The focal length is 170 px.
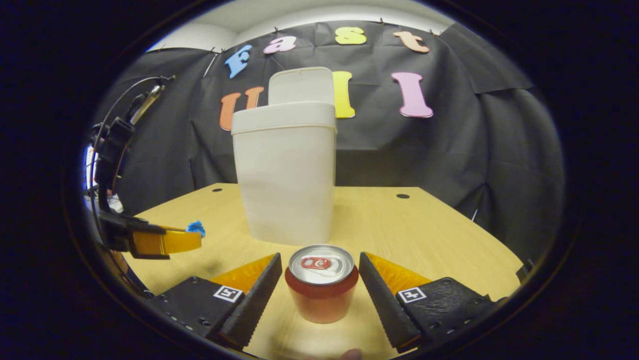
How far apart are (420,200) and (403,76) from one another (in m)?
0.67

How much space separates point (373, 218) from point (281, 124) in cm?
36.0

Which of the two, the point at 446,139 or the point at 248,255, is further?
the point at 446,139

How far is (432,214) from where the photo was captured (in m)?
0.40

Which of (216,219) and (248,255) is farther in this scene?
(216,219)

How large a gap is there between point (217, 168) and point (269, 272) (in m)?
1.00

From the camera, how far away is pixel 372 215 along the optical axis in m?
0.44

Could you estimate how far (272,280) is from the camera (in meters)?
0.11

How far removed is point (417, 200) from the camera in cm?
53.1

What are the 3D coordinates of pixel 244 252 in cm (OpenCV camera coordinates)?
(-15.6, 16.6, 27.1)

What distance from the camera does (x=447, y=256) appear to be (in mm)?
212

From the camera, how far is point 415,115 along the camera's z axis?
0.57m

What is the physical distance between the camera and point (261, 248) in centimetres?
29.3

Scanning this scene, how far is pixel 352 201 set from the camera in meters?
0.56

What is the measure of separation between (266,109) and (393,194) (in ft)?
1.90

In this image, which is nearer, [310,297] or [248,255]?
[310,297]

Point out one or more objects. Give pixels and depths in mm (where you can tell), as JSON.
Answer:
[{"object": "bin", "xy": [285, 176], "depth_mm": 270}, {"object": "paper", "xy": [195, 227]}, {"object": "cable", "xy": [98, 135]}, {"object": "wooden table", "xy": [426, 226], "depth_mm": 345}, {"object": "upright red pop can", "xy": [321, 284], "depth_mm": 110}]

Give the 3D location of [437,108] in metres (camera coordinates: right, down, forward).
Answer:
(0.553, -0.391, 0.534)
